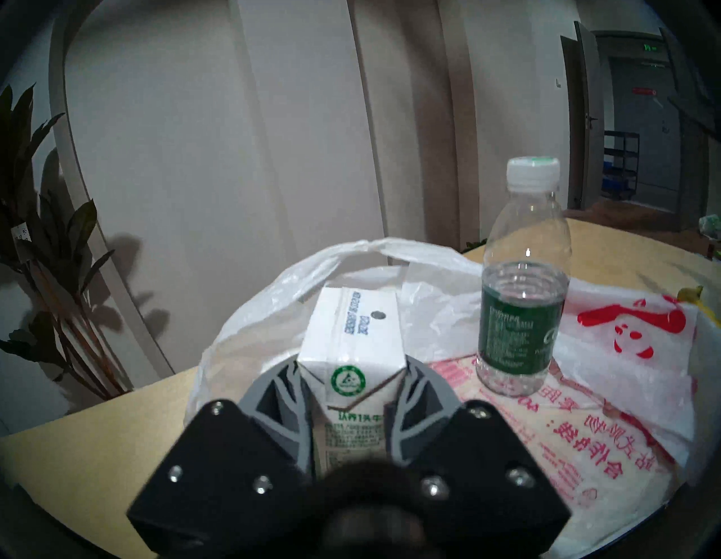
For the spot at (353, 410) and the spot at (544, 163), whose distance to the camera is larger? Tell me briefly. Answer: The spot at (544, 163) is further away.
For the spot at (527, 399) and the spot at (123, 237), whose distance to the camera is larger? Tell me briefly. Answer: The spot at (123, 237) is further away.
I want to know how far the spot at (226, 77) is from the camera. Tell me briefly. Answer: Estimated at 108.1 cm.
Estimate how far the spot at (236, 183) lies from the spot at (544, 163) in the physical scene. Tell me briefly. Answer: Roughly 135.0 cm.
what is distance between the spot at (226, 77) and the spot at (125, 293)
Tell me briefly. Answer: Straight line: 107.4 cm.
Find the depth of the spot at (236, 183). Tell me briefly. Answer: Roughly 125.1 cm.
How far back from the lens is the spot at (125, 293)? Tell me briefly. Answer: Somewhere near 111.3 cm.
